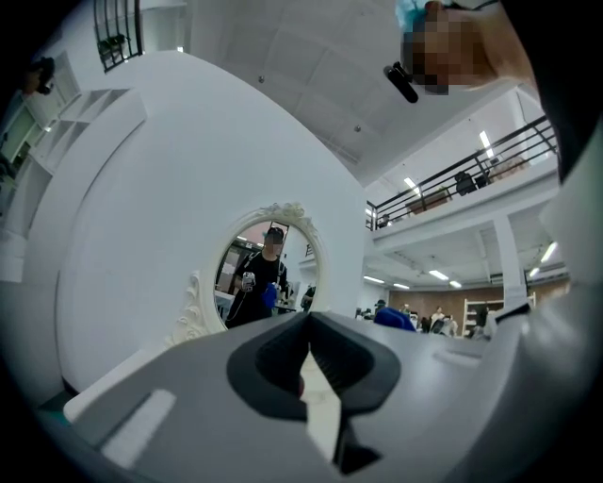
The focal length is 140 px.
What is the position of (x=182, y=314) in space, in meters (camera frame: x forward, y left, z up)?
(0.400, 0.459, -0.272)

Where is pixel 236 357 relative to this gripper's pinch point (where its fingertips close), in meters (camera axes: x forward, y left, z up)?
(-0.061, 0.038, 0.002)

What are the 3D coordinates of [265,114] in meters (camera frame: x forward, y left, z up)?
(0.801, 0.284, 0.920)

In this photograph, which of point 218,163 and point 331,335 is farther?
point 218,163

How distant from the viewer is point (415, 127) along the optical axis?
2.43m

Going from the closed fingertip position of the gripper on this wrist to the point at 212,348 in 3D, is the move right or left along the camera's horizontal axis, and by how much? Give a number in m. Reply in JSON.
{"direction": "left", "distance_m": 0.053}

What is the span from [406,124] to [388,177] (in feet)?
6.37

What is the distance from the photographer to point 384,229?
114.57 inches

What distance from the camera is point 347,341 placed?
68mm

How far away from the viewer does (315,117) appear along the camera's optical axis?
3376 millimetres

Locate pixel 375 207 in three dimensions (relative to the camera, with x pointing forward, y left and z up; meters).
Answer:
(3.556, -1.914, 0.949)

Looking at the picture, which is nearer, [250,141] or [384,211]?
[250,141]

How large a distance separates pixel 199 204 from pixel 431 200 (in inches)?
137.97

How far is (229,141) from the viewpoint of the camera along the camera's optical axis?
640 mm

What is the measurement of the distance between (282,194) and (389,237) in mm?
2858

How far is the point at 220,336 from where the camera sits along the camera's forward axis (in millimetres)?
65

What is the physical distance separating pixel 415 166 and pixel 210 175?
541.1cm

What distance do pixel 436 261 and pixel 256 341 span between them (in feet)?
16.41

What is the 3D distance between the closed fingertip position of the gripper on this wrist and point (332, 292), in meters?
0.62

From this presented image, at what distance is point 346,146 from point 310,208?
14.994 feet

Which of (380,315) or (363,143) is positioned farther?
(363,143)

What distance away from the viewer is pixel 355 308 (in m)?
0.73

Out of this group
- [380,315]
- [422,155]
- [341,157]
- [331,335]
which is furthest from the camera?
[341,157]

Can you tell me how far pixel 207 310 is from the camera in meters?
0.44

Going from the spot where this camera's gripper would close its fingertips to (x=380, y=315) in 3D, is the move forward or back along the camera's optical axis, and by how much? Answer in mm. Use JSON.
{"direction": "forward", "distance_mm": 50}

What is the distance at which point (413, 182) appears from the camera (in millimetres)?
4072

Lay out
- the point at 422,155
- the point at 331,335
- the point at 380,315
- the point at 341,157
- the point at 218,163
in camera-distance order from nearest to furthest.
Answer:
1. the point at 331,335
2. the point at 380,315
3. the point at 218,163
4. the point at 422,155
5. the point at 341,157
